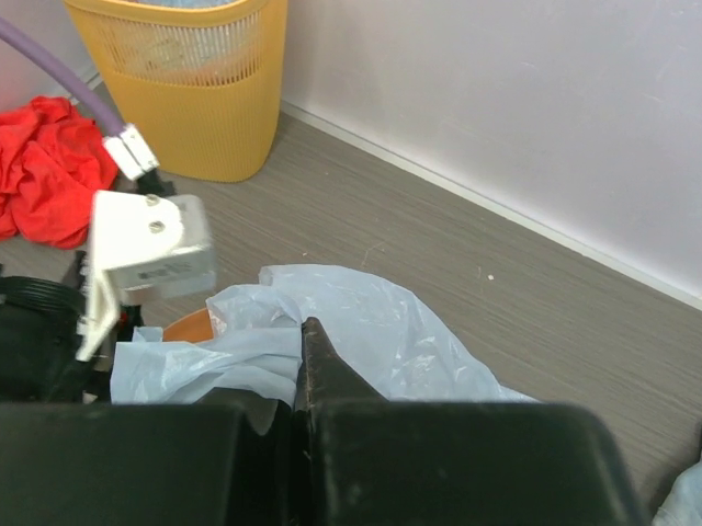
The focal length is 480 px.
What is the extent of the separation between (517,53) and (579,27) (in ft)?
0.221

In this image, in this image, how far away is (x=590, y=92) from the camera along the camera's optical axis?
0.561 meters

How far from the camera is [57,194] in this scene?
0.619 metres

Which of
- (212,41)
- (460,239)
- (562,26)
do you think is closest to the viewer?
(212,41)

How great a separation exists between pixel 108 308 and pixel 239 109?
440 mm

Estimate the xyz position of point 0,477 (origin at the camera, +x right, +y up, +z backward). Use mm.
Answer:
(-23, -14, -29)

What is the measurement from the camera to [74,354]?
0.196 m

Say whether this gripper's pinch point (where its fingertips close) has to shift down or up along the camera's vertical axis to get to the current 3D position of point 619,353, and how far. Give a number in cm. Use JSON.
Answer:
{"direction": "down", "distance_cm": 9.9}

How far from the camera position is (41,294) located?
0.667 feet

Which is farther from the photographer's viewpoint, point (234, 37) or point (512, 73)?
point (512, 73)

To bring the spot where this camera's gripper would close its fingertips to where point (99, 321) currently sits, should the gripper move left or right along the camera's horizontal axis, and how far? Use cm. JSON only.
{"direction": "left", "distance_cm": 9.0}

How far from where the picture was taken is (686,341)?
0.674 metres

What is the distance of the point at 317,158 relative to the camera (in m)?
0.748

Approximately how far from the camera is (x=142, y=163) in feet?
0.644

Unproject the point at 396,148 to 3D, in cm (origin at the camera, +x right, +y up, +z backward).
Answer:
(7.0, 18.2, -76.9)

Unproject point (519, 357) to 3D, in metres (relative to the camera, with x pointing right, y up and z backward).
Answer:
(0.216, -0.123, -0.635)

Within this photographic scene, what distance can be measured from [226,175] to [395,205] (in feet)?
0.839

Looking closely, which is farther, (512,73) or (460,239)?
(460,239)

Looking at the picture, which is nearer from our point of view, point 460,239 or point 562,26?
point 562,26

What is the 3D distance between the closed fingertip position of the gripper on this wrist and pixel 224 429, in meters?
0.112

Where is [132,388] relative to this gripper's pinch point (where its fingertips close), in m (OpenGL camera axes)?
(-0.036, -0.011, 0.037)

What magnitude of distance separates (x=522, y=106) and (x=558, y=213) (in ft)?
0.597

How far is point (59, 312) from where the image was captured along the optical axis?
20.4cm

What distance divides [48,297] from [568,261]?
0.678 meters

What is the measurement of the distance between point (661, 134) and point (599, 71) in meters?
0.102

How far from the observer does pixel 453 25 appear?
22.62 inches

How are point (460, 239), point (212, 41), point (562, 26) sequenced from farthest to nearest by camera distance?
point (460, 239), point (562, 26), point (212, 41)
